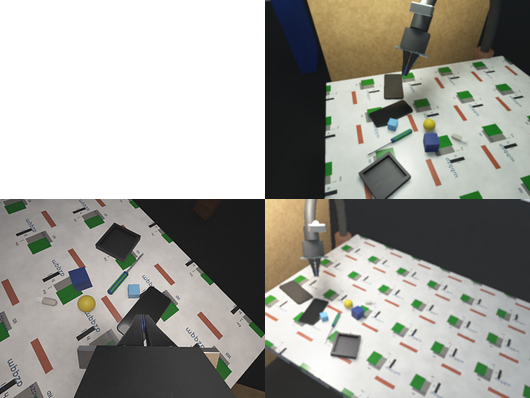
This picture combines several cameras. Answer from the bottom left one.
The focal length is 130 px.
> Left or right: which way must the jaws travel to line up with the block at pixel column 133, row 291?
It's left for the block at pixel column 133, row 291.
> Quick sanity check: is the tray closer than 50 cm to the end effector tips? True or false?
true
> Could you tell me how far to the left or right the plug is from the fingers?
About 21.1 cm to the left.
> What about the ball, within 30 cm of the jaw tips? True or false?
true
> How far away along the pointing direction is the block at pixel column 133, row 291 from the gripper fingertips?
Around 14.6 cm to go.
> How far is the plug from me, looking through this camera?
Estimated at 30.0 cm.
